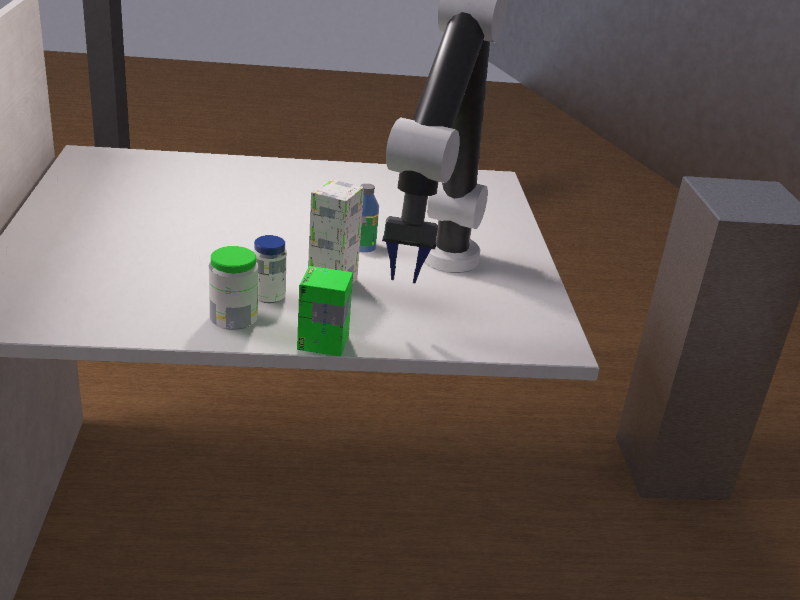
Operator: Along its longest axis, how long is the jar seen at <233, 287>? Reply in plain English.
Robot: It's 0.15 m long.
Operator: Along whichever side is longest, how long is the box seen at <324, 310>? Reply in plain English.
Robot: Roughly 0.15 m at its longest.
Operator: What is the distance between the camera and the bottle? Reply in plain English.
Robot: Estimated at 1.91 m.
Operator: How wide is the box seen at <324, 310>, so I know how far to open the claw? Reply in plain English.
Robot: Looks like 0.09 m.
